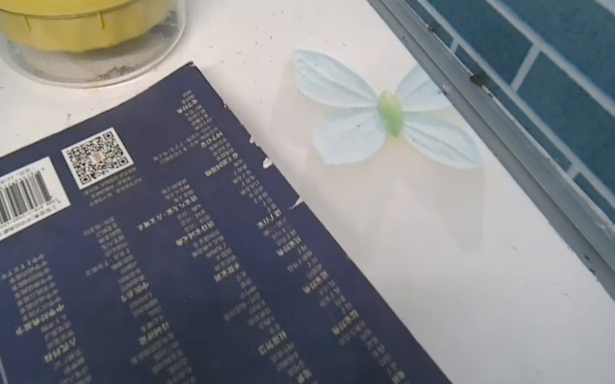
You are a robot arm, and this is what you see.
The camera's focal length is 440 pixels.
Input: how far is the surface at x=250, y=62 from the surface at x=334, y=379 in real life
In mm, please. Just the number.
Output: 164
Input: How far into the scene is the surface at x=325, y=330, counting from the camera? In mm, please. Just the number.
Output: 170
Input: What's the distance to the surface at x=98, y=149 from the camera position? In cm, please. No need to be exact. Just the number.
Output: 19
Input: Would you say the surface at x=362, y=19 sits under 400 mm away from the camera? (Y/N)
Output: Y
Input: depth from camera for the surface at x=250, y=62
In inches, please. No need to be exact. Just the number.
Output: 10
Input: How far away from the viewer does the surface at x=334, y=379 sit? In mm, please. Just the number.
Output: 162
